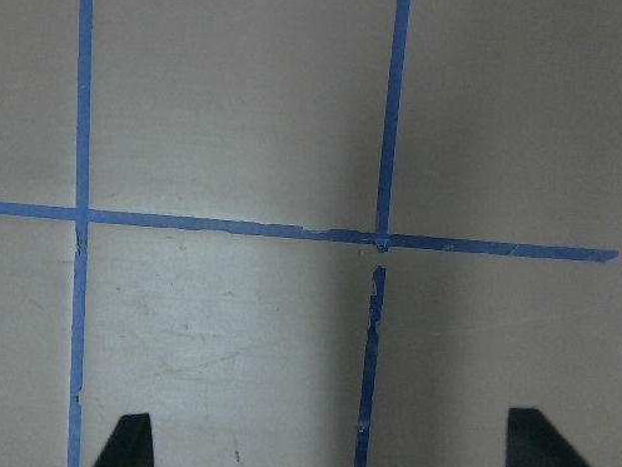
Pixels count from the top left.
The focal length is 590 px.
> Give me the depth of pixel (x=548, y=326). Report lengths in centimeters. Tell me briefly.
Pixel (x=548, y=326) sits 47.7 cm from the camera.
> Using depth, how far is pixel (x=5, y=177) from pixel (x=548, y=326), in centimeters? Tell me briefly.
From pixel (x=5, y=177) to pixel (x=548, y=326) it is 44.3 cm.
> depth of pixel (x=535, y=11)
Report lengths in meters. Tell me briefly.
In camera coordinates, pixel (x=535, y=11) has a depth of 0.429 m.
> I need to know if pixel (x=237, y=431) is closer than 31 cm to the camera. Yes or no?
No.
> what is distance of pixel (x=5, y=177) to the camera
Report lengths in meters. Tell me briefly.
Relative to the camera, pixel (x=5, y=177) sits at a depth of 0.444 m.
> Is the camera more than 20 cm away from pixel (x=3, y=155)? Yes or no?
Yes.
